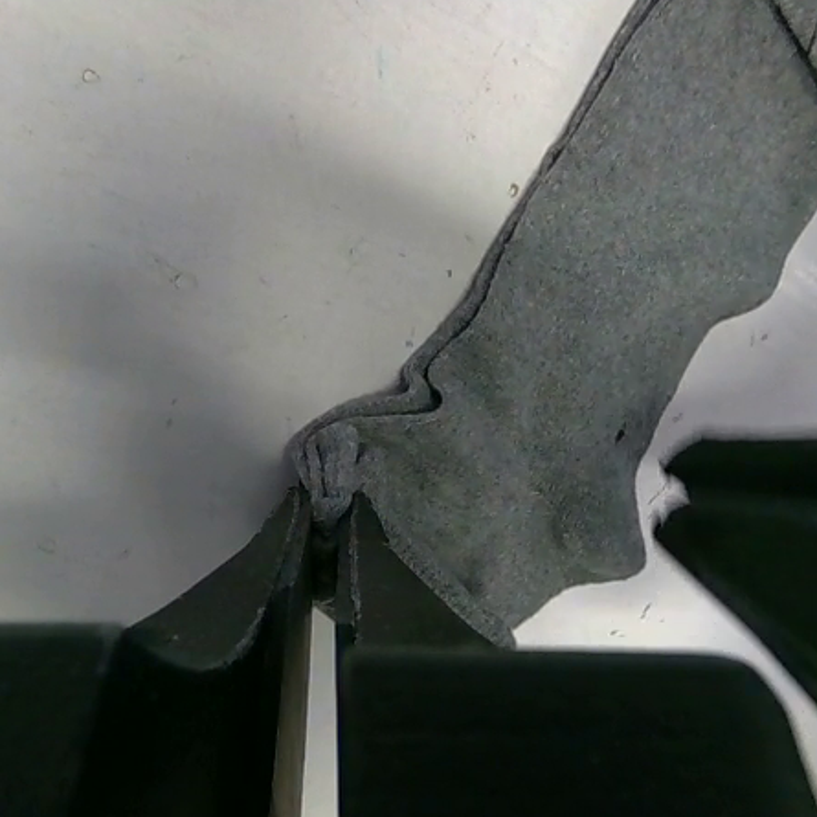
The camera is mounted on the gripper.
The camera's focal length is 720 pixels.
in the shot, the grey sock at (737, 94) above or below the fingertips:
above
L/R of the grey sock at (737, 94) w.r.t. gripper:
right
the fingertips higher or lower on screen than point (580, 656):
higher
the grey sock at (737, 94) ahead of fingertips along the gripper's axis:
80 mm
